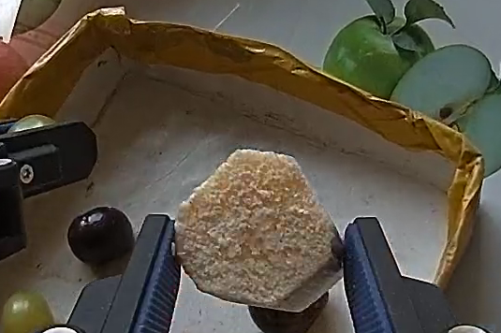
<question>What's the minimum gripper opening that fits around the pale chunk near [255, 239] in cm? Just the number.</question>
<answer>3.2</answer>
